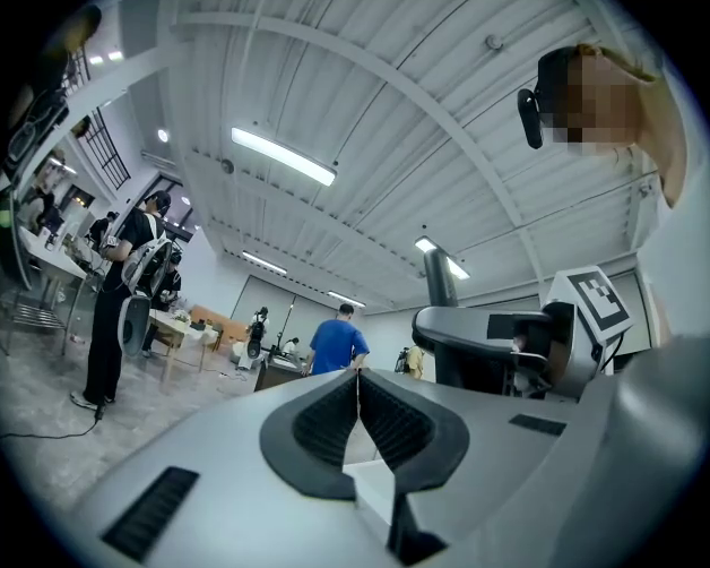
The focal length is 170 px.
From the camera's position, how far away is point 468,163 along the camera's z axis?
4.273ft

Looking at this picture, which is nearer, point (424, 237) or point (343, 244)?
point (424, 237)

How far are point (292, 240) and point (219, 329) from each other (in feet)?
11.080

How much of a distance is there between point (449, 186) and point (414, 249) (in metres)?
1.270

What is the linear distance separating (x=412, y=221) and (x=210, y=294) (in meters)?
5.383

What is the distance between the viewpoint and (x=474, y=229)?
1998 mm

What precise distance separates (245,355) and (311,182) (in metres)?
3.987

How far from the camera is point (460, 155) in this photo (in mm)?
1265

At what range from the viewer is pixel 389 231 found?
253.7 cm

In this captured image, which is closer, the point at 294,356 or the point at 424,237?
the point at 424,237

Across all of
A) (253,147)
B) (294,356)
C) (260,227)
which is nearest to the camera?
(253,147)

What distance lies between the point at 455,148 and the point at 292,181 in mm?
1979

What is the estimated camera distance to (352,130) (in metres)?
1.333

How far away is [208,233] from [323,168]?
4.217 meters

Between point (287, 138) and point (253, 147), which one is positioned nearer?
point (253, 147)

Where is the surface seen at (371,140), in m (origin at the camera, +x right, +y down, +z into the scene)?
(0.160, -1.416, 1.396)

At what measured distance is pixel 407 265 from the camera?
122.24 inches

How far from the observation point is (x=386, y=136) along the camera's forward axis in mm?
1324

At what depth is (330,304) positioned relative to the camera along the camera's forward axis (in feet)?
17.681

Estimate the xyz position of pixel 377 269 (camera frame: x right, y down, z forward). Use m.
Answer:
(0.488, -0.314, 3.747)

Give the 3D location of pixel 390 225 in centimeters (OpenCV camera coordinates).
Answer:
(52.4, -86.2, 241.7)

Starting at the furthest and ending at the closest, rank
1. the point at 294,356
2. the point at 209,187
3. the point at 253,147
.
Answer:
the point at 294,356
the point at 209,187
the point at 253,147

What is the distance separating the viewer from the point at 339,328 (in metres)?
1.844
